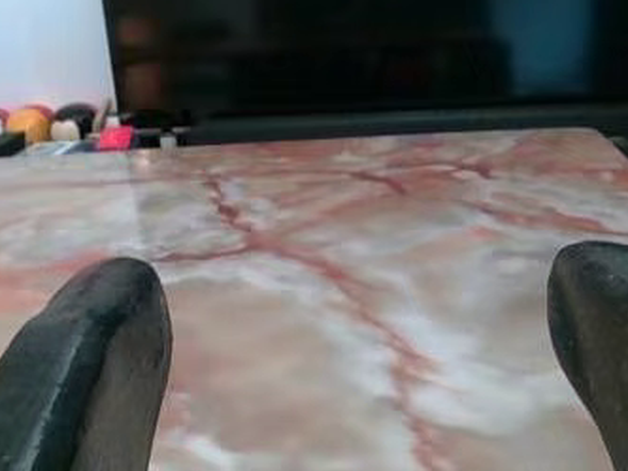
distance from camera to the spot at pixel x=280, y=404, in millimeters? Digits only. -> 355
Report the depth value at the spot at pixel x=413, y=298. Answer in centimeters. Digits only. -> 45.1
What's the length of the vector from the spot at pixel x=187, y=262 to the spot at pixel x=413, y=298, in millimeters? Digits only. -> 168
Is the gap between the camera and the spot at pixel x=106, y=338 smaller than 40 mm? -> No
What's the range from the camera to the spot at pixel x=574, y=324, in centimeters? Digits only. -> 9.9
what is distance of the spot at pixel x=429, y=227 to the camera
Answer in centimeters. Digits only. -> 56.5
